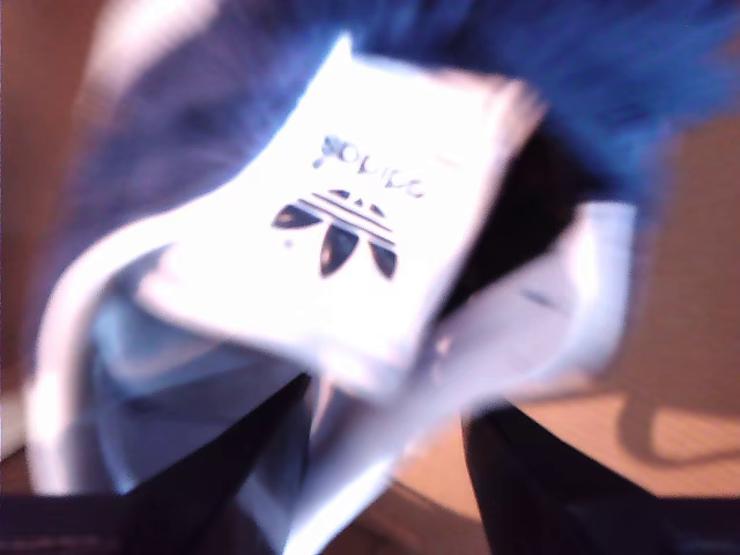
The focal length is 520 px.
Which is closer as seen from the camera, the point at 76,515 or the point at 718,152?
the point at 76,515

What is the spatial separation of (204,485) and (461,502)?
139 millimetres

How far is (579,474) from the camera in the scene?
8.4 cm

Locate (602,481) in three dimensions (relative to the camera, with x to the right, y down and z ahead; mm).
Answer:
(35, 32, 82)

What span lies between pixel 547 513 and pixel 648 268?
103mm

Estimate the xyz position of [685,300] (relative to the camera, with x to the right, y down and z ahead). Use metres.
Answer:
(0.093, 0.007, 0.159)

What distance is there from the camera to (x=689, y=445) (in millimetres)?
170

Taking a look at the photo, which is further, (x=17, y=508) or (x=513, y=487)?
(x=513, y=487)

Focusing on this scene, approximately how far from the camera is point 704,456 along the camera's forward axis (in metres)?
0.17

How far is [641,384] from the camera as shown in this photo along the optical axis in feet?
0.55

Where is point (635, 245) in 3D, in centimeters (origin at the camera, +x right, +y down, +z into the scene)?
(7.7, -1.0, 15.8)

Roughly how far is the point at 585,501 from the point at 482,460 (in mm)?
36

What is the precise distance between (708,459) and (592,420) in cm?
3.7

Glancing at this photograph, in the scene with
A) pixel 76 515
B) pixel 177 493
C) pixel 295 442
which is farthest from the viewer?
pixel 295 442

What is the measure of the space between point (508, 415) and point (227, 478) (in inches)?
2.16

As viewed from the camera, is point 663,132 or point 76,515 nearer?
point 76,515

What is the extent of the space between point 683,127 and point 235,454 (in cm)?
14.2

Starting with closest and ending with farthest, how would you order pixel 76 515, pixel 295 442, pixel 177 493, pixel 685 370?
pixel 76 515 < pixel 177 493 < pixel 295 442 < pixel 685 370

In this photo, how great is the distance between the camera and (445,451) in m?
0.19

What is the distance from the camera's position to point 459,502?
196 mm

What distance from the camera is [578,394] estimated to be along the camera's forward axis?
0.575ft

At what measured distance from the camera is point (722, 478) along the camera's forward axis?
0.17 m

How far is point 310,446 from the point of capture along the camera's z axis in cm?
12.5
